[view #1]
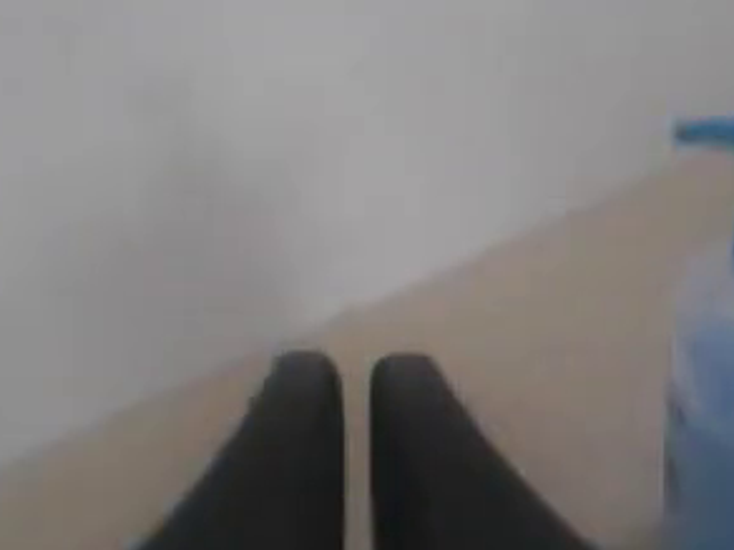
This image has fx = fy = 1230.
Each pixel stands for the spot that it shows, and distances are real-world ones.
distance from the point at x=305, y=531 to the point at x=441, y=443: 1.8 centimeters
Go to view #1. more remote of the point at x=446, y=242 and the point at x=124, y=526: The point at x=446, y=242
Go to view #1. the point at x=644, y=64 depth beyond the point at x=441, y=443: 77.7 centimeters
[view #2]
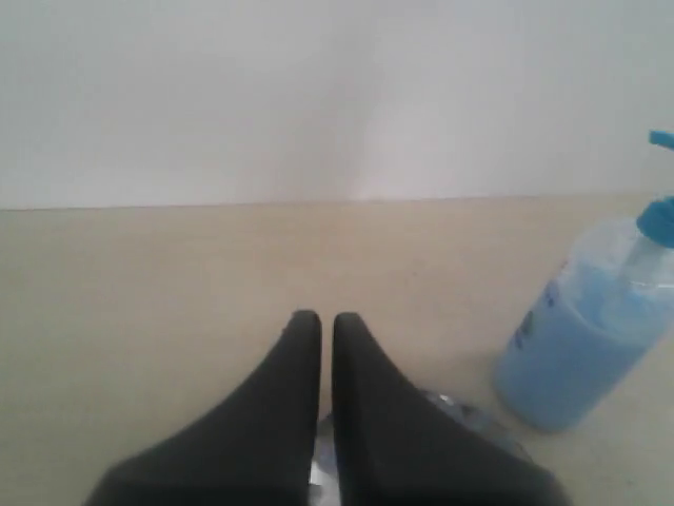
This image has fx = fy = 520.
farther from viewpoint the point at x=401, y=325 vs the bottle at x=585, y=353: The point at x=401, y=325
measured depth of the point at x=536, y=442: 42.1 centimeters
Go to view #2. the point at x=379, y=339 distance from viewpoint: 48.3 centimeters
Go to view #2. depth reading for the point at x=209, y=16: 45.6 centimeters
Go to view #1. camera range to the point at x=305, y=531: 8.4 centimeters
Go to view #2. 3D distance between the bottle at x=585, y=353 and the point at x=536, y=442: 11.5 centimeters
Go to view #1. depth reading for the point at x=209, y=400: 79.5 centimeters
